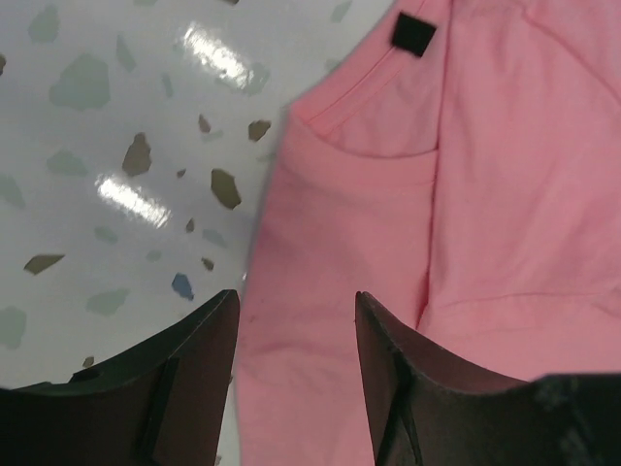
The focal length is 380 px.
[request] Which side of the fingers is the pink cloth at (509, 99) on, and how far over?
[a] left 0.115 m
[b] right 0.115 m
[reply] b
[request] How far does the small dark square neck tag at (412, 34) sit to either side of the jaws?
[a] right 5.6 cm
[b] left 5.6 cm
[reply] a
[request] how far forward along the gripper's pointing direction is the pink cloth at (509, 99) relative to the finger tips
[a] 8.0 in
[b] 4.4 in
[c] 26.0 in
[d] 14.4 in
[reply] b
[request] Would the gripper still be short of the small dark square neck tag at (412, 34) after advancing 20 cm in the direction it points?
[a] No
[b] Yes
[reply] a
